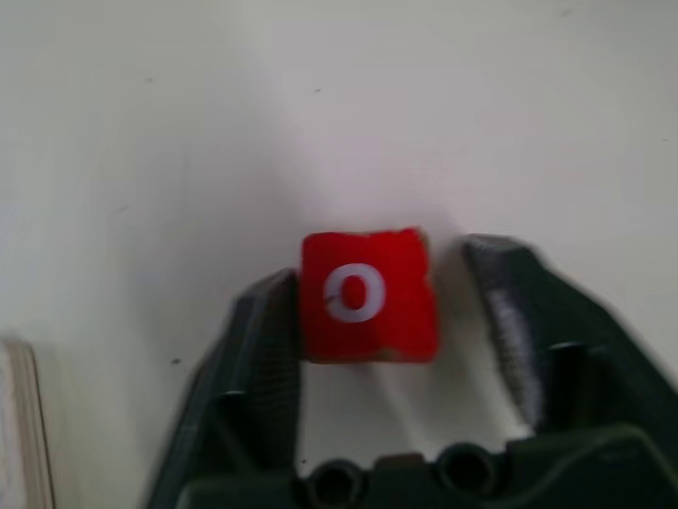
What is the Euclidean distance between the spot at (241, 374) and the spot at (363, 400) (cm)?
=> 4.3 cm
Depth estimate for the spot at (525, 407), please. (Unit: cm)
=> 7.5 cm
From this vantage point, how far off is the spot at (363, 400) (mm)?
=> 101 mm
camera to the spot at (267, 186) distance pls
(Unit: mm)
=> 119 mm
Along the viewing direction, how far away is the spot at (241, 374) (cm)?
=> 6.7 cm
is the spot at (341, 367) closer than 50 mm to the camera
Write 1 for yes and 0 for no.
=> 0
